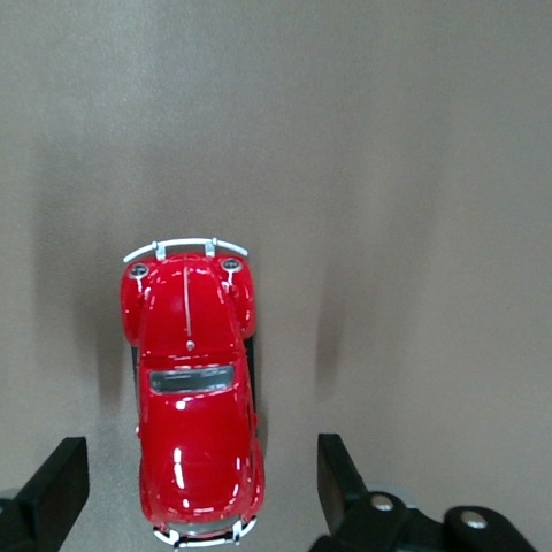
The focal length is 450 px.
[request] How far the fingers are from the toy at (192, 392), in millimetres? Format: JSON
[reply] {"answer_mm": 34}
